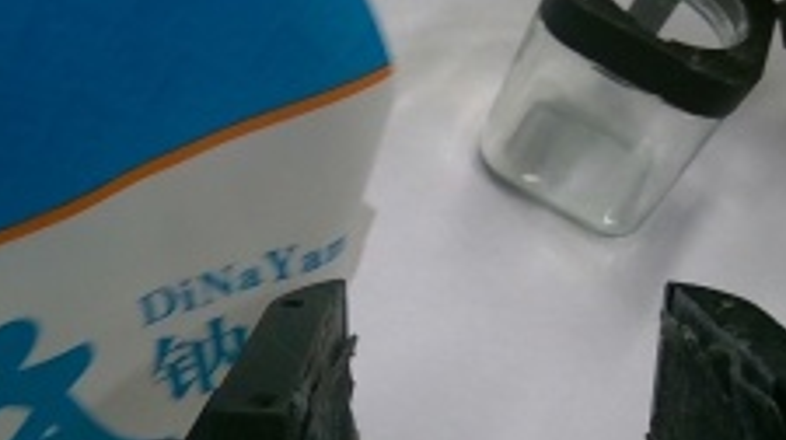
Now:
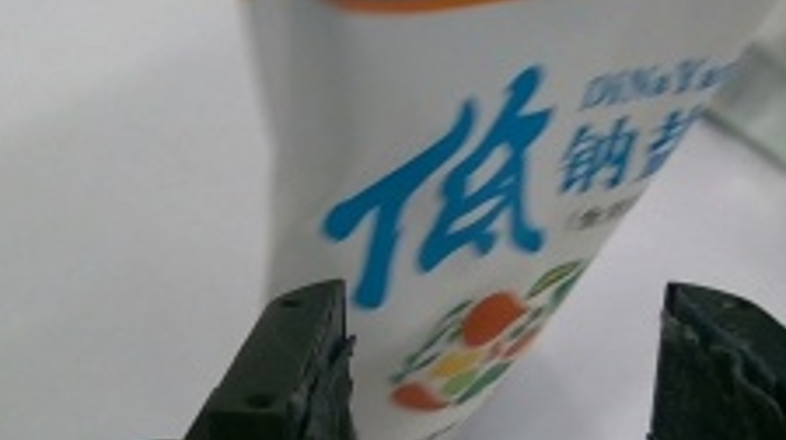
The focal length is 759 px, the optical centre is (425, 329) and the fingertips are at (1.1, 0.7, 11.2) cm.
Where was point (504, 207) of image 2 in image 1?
out of view
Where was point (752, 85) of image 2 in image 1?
[557, 144]
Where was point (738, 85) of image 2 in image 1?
[543, 144]
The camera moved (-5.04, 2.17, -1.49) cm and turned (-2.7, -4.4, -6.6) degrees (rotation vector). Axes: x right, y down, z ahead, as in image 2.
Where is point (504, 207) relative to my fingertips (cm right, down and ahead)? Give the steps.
Same point in image 1: out of view, so can't triangulate
Depth by eye ≈ 11.9 cm
Right of the camera = (x - centre x) * depth / focal length = (504 - 425) * 11.9 / 759 = 1.2 cm
Down from the camera = (y - centre y) * depth / focal length = (207 - 329) * 11.9 / 759 = -1.9 cm
Offset = (right, down, depth) - fingertips = (1.2, -1.9, 11.9) - (1.1, 0.7, 11.2) = (0.1, -2.6, 0.7) cm
If I closed now, would that point be between the fingertips? no
